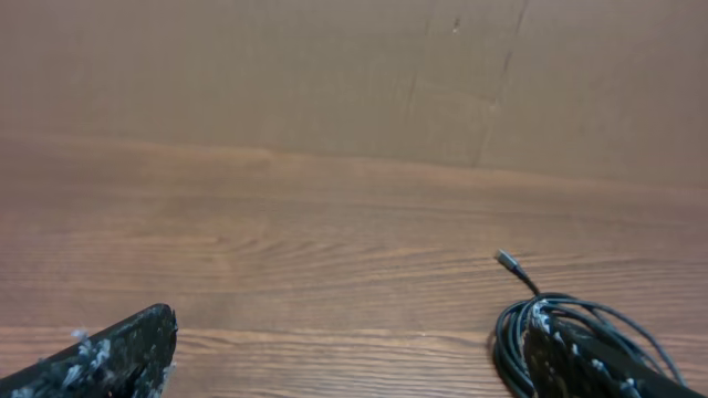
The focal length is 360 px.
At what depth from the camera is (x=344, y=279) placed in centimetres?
35.8

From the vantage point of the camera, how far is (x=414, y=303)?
342 millimetres

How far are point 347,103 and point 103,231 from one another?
0.382m

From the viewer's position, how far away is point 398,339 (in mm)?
302

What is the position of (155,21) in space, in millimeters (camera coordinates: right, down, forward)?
(-283, -253, 505)

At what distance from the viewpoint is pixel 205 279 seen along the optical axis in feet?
1.093

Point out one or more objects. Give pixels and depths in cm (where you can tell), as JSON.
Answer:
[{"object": "brown cardboard wall", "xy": [331, 66], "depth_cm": 55.8}, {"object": "cables", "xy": [514, 331]}]

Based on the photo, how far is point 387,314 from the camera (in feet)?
1.067

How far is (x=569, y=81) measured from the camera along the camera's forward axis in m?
0.603

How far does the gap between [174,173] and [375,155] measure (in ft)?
1.060

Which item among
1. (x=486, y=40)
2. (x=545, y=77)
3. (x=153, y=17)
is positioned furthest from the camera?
(x=545, y=77)

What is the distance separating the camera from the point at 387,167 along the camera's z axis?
608mm

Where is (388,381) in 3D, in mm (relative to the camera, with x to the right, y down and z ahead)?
(25, 137, 268)

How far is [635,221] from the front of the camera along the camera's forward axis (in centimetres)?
54.7

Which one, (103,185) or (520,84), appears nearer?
(103,185)

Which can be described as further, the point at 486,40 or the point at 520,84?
the point at 520,84

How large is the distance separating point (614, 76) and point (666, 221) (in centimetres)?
25.3

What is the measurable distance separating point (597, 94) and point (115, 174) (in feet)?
2.534
